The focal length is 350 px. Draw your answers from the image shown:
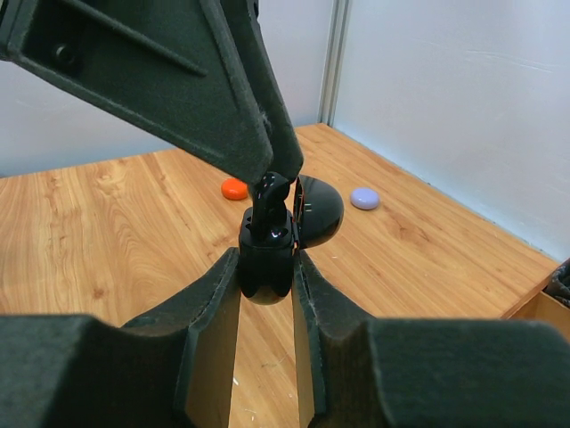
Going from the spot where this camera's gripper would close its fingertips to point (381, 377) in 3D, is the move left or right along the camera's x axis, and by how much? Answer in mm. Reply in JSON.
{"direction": "right", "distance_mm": 16}

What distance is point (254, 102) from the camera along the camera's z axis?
0.107 meters

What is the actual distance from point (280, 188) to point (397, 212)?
0.517 m

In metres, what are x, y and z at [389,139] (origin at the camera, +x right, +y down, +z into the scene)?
(0.239, -0.161, 0.772)

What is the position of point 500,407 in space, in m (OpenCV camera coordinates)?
(0.019, 0.017, 0.029)

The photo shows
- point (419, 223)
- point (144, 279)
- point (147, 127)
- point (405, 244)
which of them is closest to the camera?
point (147, 127)

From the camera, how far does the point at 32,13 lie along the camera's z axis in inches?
3.86

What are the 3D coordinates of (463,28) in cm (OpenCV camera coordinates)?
(30.4, -30.6, 57.5)

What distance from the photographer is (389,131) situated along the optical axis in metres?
0.766

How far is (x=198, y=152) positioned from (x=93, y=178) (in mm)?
591

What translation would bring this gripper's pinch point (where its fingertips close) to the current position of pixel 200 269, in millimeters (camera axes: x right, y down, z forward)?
(-100, 56, 302)

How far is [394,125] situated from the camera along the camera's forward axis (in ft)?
2.460

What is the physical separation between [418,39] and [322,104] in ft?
0.987

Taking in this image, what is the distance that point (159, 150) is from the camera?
0.746m

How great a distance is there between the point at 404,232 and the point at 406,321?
54.5 cm

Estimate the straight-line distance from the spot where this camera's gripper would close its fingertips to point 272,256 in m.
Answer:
0.033

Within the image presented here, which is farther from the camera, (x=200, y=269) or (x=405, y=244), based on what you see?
(x=405, y=244)

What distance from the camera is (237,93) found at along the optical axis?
0.104 metres

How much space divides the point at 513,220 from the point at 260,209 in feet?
2.025

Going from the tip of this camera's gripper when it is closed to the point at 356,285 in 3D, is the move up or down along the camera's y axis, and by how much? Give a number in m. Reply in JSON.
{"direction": "down", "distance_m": 0.076}

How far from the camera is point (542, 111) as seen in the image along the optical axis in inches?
20.03

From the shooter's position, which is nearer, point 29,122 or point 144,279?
point 144,279

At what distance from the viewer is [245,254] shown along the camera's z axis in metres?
0.119

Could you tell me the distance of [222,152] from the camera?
10.7 centimetres

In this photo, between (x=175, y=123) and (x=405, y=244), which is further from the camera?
(x=405, y=244)

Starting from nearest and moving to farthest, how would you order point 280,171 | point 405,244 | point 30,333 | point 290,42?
point 30,333
point 280,171
point 405,244
point 290,42

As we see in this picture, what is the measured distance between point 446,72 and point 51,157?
0.748 m
